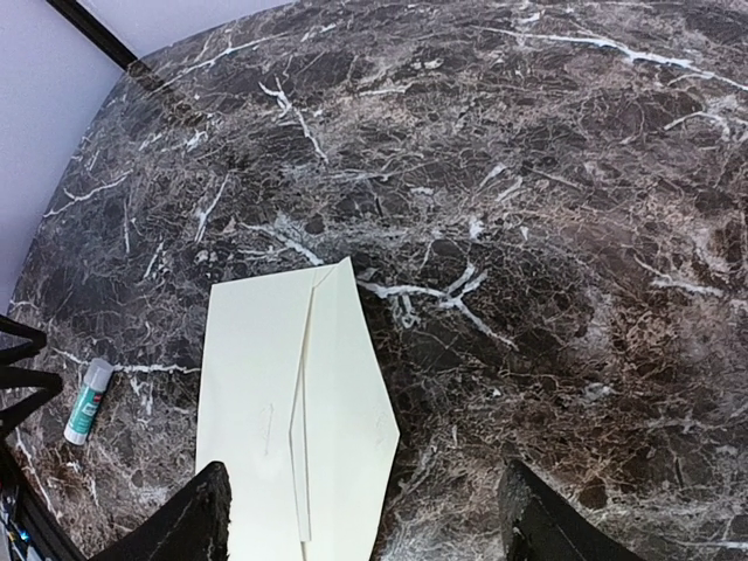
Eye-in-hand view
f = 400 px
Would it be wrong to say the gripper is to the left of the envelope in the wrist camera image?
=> yes
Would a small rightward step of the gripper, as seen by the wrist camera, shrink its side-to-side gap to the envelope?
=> no
